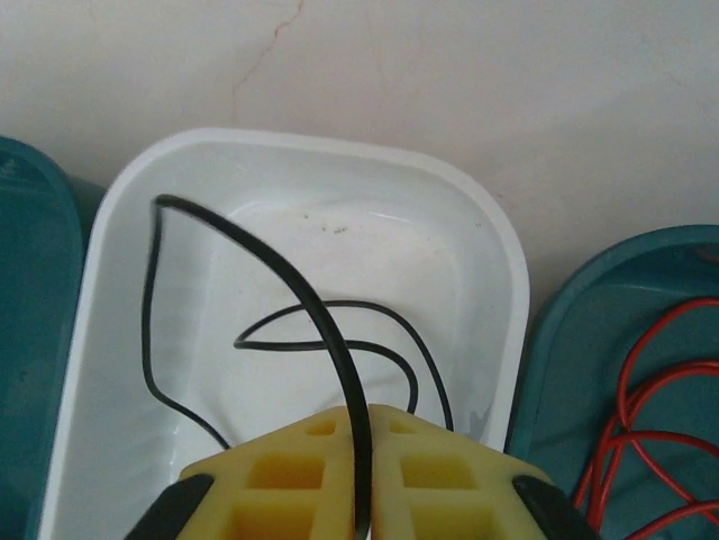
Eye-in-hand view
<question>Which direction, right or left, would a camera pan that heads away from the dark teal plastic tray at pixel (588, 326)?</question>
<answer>left</answer>
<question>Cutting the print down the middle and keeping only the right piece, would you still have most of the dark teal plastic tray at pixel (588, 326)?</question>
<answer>yes</answer>
